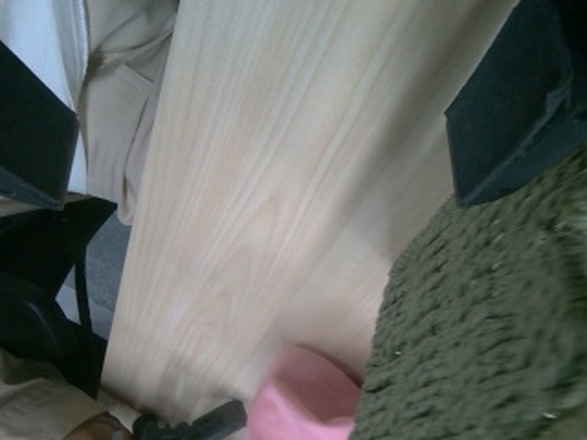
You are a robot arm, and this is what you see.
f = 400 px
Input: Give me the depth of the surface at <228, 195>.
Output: 20.9 centimeters.
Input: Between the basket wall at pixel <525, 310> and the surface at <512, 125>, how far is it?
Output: 3.8 centimeters.
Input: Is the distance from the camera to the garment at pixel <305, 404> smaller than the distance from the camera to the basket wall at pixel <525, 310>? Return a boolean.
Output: False
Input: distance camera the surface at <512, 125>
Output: 6.6 centimeters.
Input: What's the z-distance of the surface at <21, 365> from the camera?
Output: 36.4 centimeters.
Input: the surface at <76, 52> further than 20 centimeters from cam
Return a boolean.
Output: True
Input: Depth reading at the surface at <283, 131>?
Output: 17.8 centimeters.
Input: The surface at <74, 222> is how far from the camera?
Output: 44.8 centimeters.
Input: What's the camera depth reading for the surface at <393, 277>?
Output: 17.9 centimeters.
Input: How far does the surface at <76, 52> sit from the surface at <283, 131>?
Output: 16.5 centimeters.
